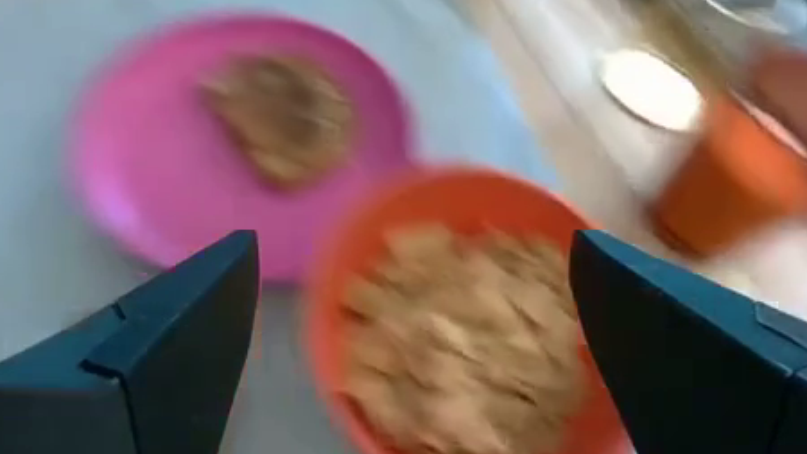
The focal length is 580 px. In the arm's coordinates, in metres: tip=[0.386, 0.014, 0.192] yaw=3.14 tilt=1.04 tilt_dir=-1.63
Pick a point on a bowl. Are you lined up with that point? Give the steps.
Bowl: pixel (467, 327)
Going straight down, the gripper lands at: (366, 437)
Gap right in the image ≈ 0.049 m
Gap up in the image ≈ 0.056 m
Image right, in the arm's axes = (cos(yaw), sin(yaw)) = (cos(3.14), sin(3.14)) = (-1.000, 0.002)
Image up, in the arm's axes = (-sin(yaw), cos(yaw)) = (-0.002, -1.000)
Move = gap right × image right + gap up × image up = 0.049 × (-1.000, 0.002) + 0.056 × (-0.002, -1.000) = (-0.049, -0.056) m
New position = tip + move = (0.386, 0.014) + (-0.049, -0.056) = (0.337, -0.042) m
Distance to move = √((-0.049)² + (-0.056)²) = 0.074 m
Lined up (within 0.02 m)? 0.074 ≥ 0.02, so no
